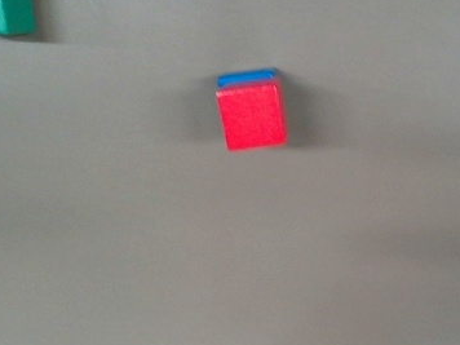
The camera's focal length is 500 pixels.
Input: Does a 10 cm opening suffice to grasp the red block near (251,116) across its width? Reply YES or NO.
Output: YES
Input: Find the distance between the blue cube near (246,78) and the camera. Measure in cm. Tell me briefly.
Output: From the lens, the blue cube near (246,78) is about 43.8 cm away.
